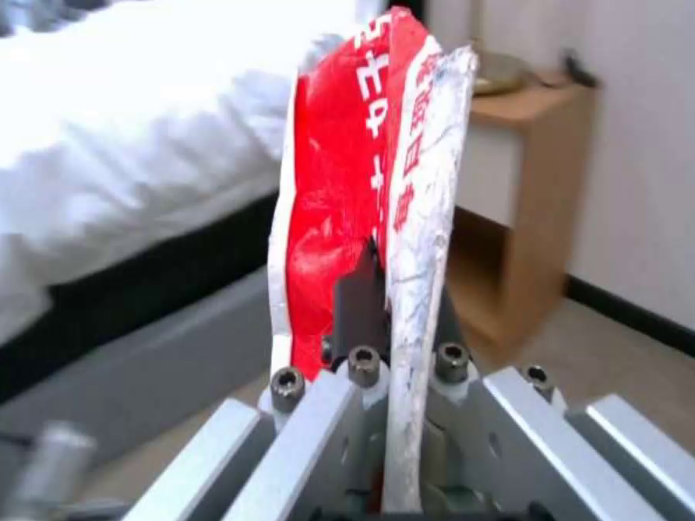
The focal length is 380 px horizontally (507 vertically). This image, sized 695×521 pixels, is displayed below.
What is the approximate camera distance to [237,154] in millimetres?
739

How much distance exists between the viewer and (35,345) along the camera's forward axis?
66.4cm

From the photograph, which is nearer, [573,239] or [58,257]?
[58,257]

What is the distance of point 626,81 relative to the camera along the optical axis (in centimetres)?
81.8

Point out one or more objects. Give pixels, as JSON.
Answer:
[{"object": "packet", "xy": [362, 203]}]

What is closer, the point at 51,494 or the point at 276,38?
the point at 51,494

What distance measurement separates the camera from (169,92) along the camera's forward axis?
66.4cm

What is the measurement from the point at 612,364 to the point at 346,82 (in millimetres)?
953

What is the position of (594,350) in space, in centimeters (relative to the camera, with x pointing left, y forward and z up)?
(-58.2, 89.2, -16.0)

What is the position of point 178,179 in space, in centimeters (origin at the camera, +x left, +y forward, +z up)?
(30.3, 68.5, 10.9)

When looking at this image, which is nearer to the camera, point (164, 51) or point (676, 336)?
point (164, 51)

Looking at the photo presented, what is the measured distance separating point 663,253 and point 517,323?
1.169 feet

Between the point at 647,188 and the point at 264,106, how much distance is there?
2.737ft

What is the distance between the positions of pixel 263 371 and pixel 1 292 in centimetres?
49.3

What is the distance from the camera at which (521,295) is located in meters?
0.804

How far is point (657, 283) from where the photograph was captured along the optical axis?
2.856ft

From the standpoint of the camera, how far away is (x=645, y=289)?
0.894 m

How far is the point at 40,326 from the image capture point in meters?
0.658
